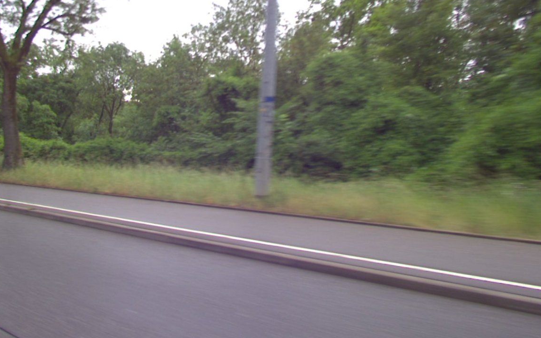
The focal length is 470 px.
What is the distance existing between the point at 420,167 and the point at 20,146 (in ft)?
45.2

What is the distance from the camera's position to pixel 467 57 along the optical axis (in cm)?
1639

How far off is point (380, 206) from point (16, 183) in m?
12.2

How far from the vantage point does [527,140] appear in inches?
395

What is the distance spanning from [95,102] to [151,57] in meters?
17.5

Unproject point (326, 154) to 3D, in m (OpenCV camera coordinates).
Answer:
(1.47, -0.40, 12.87)

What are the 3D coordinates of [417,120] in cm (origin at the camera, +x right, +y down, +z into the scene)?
(397, -130, 1341)

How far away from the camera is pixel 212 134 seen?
21903 millimetres

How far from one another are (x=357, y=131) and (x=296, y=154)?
1907 millimetres

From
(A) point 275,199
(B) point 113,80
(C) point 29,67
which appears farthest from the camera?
(B) point 113,80

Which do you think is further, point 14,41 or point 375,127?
point 14,41

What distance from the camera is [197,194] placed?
35.6ft

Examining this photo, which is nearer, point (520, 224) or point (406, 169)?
point (520, 224)

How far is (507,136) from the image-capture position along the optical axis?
1030 centimetres

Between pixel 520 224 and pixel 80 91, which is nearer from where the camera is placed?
pixel 520 224

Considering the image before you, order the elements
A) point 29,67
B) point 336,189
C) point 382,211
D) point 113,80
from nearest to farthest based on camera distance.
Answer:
point 382,211
point 336,189
point 29,67
point 113,80

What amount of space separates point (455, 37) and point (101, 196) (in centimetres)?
1339

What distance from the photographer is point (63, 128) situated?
62.1 m

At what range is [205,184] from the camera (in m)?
11.3

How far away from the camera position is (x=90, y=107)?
6217cm

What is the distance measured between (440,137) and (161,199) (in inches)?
303

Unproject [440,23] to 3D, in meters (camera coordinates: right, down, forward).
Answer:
(5.55, -4.67, 16.00)

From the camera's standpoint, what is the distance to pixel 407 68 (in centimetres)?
1826
